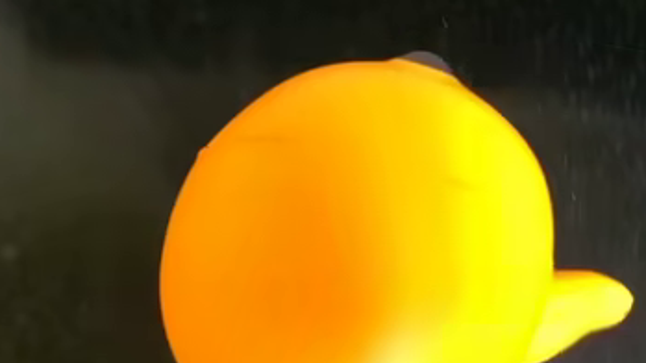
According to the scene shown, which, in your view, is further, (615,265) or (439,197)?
(615,265)

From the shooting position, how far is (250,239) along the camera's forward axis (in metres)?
0.072

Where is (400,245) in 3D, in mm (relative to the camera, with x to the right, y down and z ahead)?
(9, 7, 69)

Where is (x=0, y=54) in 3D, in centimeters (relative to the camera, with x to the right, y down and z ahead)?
(-13.6, -5.3, 25.6)

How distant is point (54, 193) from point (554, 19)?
0.212 meters

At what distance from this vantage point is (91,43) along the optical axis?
257mm

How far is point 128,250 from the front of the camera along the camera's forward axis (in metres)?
0.224

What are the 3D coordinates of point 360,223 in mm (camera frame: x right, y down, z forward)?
(4, 5, 70)

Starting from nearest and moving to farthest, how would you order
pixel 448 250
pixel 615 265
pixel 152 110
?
pixel 448 250 → pixel 615 265 → pixel 152 110

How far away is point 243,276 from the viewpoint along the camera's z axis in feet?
0.233

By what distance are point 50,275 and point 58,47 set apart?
3.87 inches

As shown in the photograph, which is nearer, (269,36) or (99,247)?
(99,247)

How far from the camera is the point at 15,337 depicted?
213mm

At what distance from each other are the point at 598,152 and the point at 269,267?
198 millimetres

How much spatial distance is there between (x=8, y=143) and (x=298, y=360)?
0.711 feet

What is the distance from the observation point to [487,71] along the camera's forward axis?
0.806 feet

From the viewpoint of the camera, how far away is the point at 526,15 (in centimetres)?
25.4

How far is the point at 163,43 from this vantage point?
0.255 meters

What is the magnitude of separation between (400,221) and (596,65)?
0.208 meters

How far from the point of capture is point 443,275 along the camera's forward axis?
0.228 ft

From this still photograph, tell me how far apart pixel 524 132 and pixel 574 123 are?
0.020 meters

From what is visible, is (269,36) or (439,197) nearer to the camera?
(439,197)

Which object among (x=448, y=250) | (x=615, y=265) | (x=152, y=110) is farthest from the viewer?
(x=152, y=110)
